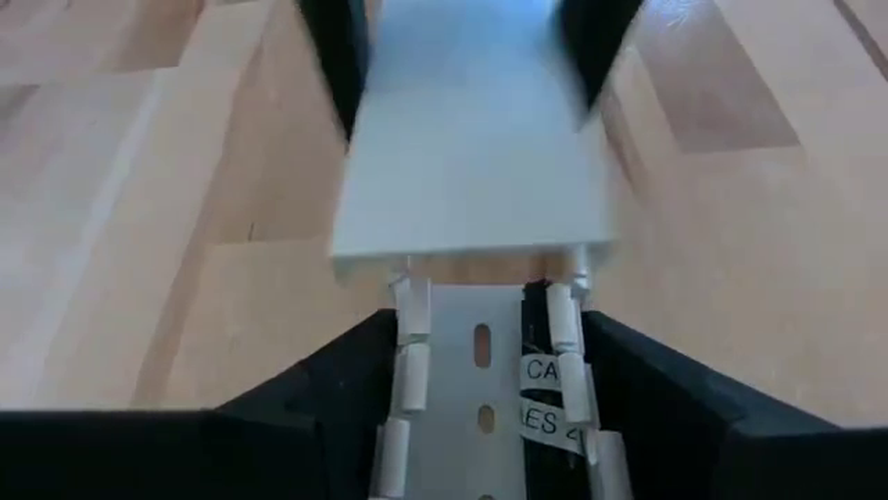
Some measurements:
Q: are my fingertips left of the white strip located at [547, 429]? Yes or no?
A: Yes.
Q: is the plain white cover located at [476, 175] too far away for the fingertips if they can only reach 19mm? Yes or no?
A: Yes.
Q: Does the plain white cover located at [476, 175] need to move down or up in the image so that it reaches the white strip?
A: Down.
